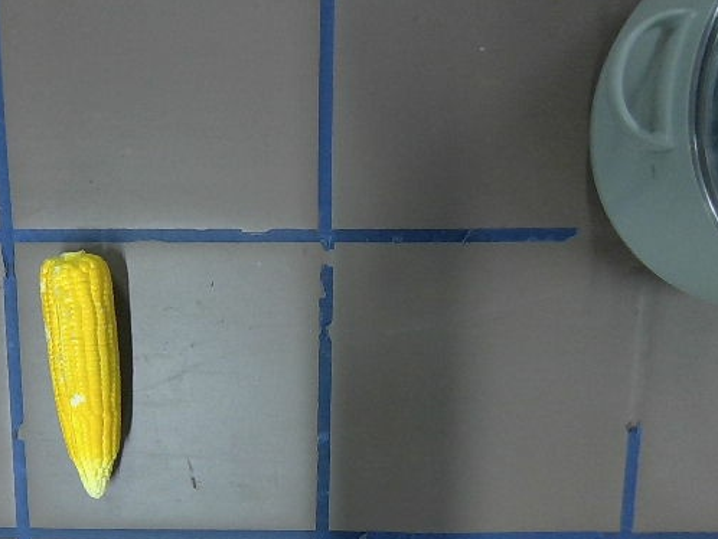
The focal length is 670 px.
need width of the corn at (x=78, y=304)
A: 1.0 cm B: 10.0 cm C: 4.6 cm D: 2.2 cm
C
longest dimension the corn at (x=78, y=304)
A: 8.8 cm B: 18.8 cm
B
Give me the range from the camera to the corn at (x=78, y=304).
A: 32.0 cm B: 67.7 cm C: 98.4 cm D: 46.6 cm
D
